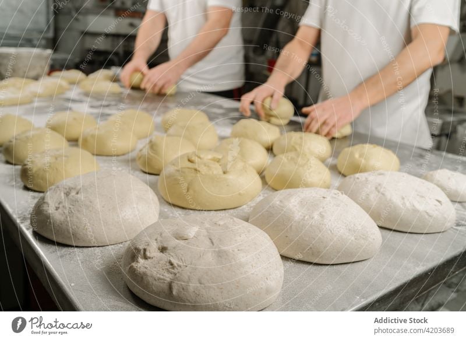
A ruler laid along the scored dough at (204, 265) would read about 9.4 inches.
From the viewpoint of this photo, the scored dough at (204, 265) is 35.5 inches away.
